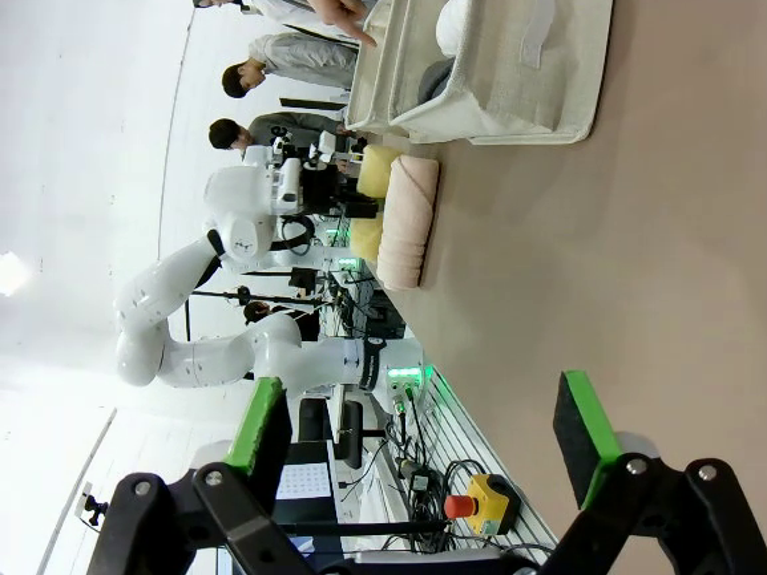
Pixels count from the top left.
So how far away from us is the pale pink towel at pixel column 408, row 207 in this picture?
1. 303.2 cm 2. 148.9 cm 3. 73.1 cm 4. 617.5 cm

3. 73.1 cm

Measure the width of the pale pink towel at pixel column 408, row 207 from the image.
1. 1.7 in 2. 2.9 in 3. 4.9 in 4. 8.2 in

2. 2.9 in

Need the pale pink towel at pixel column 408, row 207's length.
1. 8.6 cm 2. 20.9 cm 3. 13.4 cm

2. 20.9 cm

